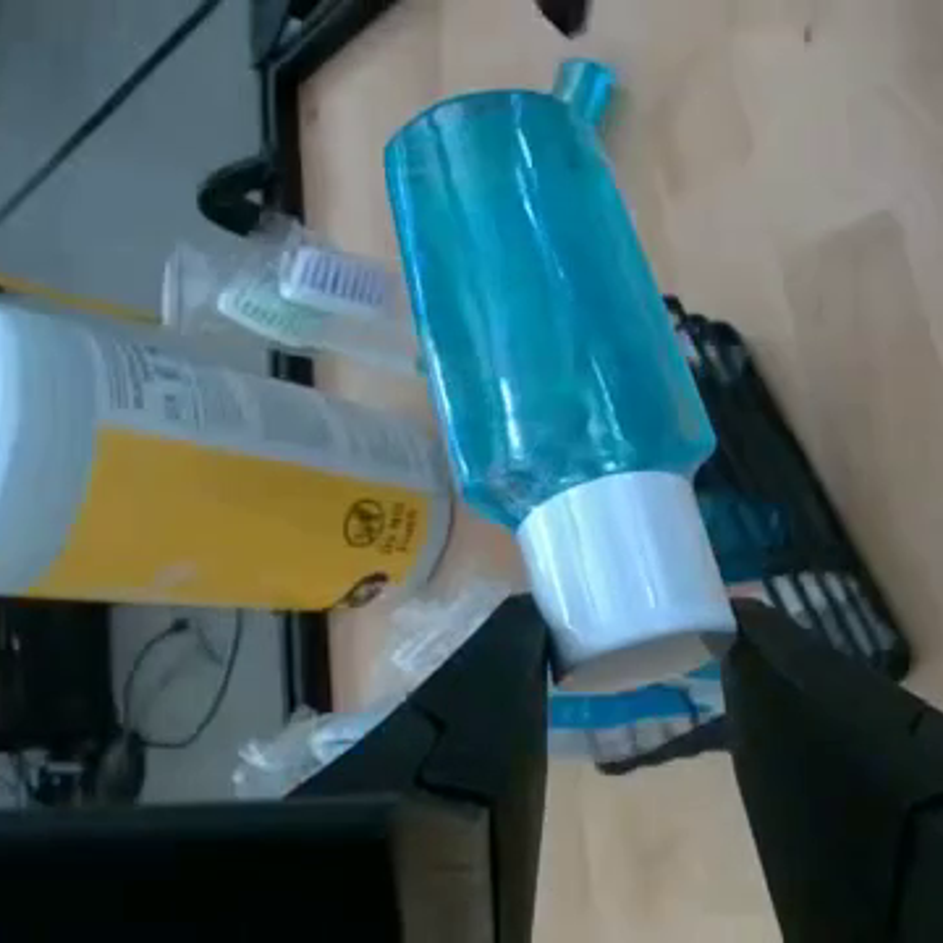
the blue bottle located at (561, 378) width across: 3 cm
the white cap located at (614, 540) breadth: 2 cm
